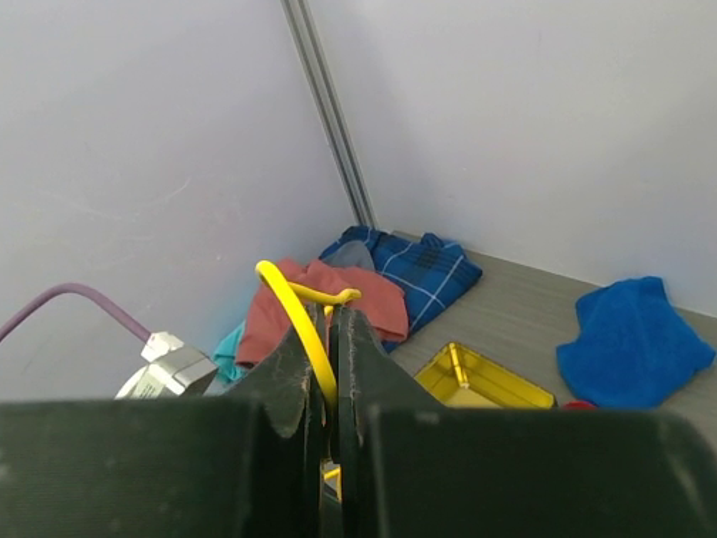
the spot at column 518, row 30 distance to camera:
665mm.
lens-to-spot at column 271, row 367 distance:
97mm.
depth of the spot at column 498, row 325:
839mm.
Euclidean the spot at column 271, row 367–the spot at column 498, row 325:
777mm.
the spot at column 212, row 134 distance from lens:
824mm.
